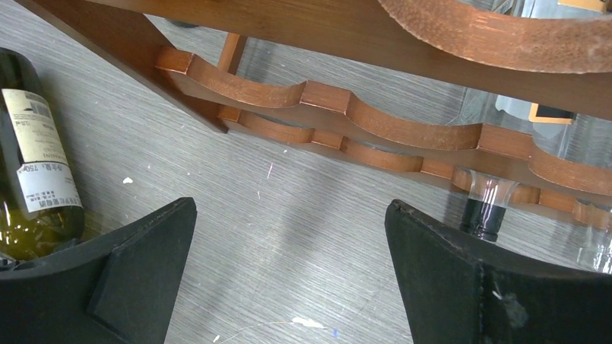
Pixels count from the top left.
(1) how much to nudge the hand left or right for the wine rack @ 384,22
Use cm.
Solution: Right 2.6 cm.
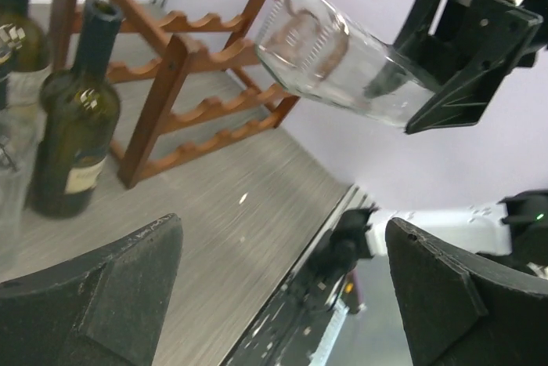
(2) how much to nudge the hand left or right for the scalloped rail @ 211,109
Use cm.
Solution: Left 11.6 cm.
